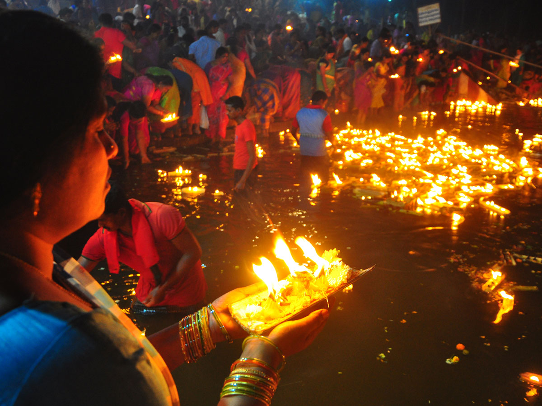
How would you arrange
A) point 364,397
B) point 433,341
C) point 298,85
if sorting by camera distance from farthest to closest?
point 298,85 > point 433,341 > point 364,397

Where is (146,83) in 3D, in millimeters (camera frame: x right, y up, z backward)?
(-2716, 2618, -9516)

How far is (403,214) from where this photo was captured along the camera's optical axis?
6.88 metres

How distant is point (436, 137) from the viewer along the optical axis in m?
13.0

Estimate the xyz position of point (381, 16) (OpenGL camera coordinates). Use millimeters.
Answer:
(8072, 13651, -31859)

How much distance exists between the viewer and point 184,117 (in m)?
11.1

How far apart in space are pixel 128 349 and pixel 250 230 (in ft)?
17.5

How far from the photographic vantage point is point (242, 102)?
6.93m

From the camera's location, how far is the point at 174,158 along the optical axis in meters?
10.3

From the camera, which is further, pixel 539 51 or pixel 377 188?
pixel 539 51

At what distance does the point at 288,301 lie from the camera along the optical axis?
82.7 inches

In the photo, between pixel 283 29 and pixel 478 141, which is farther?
pixel 283 29

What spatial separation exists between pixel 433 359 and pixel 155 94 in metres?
8.31

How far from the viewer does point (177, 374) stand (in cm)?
337

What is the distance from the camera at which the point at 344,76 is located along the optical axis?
1598 centimetres

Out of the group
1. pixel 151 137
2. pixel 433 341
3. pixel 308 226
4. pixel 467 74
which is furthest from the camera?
pixel 467 74

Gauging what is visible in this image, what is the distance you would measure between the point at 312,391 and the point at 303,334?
5.44ft

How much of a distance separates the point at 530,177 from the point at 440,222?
12.4 feet

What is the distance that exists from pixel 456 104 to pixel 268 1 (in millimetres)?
12850

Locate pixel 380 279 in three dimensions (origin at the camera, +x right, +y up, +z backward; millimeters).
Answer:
(1201, -845, -4781)

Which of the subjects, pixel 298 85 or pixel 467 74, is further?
pixel 467 74

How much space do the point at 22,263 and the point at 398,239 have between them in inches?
215

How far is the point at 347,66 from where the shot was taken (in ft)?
54.8
